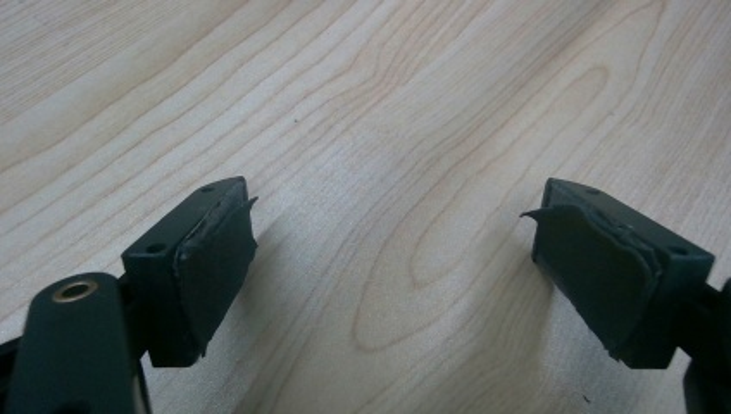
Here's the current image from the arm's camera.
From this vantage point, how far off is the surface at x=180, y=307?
6.3 cm.
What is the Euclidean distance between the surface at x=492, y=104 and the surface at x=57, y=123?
14.2 cm.
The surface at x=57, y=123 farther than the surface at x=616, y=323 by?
5.3 cm.
